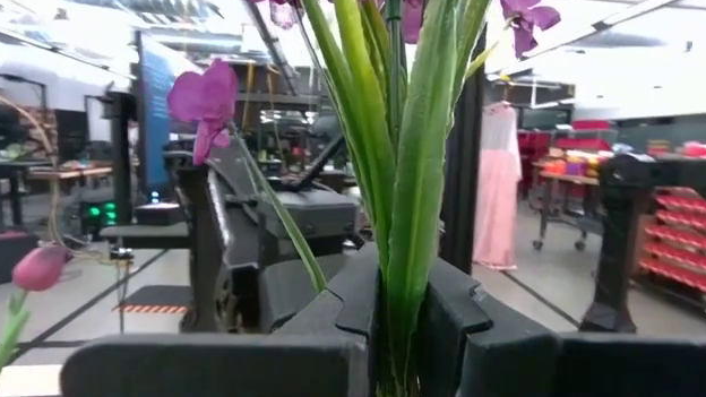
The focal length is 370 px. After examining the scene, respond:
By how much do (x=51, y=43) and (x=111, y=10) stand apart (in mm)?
927

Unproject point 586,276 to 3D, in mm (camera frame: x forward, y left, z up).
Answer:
(3664, -2384, -797)

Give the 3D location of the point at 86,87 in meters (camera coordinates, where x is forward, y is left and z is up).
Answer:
(4.568, 3.312, 1.378)

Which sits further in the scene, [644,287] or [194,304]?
[644,287]

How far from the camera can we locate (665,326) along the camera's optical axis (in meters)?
2.662

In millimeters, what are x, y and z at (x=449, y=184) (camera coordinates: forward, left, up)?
(506, -134, 19)

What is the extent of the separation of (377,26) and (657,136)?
19.301 ft

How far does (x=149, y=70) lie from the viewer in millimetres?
1004

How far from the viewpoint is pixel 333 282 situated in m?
0.079

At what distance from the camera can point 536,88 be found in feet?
17.472

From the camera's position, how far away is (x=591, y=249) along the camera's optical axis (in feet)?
15.200

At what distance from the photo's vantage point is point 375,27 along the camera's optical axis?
0.304 feet

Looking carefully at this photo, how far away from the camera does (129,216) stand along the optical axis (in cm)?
114.3

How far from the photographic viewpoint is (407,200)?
80 mm

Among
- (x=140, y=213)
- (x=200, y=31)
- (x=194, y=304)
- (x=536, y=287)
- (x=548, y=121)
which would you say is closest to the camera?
(x=194, y=304)

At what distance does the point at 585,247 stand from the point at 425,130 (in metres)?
5.591

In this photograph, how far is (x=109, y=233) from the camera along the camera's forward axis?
1.098m

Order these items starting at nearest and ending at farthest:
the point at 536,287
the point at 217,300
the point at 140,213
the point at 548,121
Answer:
1. the point at 217,300
2. the point at 140,213
3. the point at 536,287
4. the point at 548,121

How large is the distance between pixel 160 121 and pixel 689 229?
12.844ft

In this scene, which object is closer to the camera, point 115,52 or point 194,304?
point 194,304

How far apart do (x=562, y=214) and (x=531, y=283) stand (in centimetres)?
216.7

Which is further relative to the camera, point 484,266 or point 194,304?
point 484,266
